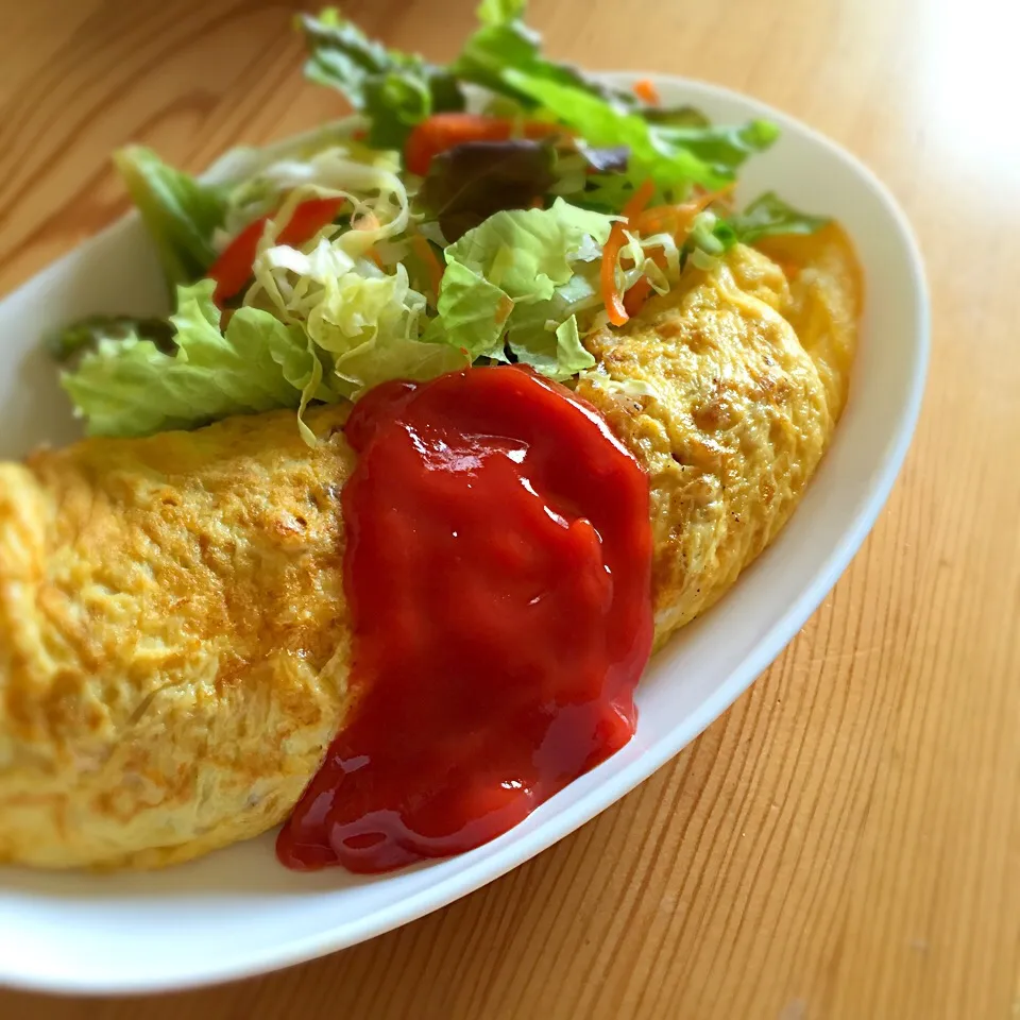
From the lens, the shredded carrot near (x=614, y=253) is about 305 mm away.
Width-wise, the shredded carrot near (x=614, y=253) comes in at 3 mm.
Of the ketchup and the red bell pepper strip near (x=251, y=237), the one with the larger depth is the red bell pepper strip.
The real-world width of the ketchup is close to 59 mm.
